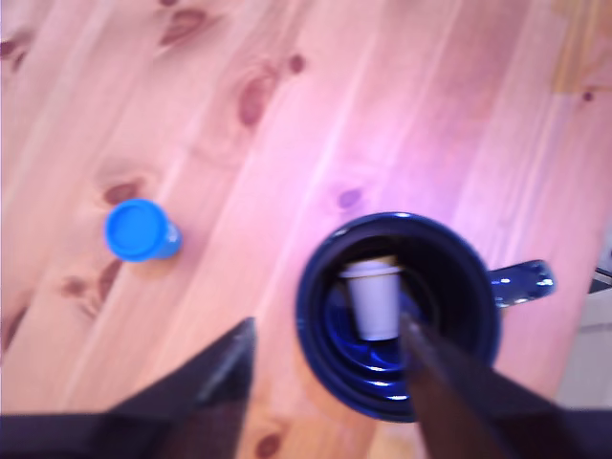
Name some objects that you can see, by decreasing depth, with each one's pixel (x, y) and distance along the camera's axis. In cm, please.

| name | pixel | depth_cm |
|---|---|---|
| blue bottle | [136, 230] | 24.5 |
| white plastic cup | [374, 285] | 23.1 |
| dark blue mug | [453, 292] | 21.1 |

